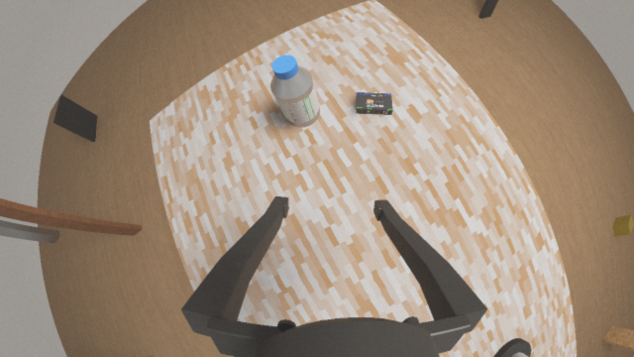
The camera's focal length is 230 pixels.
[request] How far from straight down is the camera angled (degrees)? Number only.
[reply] 16
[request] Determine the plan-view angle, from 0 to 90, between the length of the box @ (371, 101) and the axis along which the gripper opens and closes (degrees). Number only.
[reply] 2
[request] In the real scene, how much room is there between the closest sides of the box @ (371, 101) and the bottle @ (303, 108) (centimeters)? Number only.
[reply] 6
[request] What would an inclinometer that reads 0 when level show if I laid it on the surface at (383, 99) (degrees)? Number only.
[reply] 0
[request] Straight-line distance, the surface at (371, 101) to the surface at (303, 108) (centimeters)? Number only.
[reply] 11
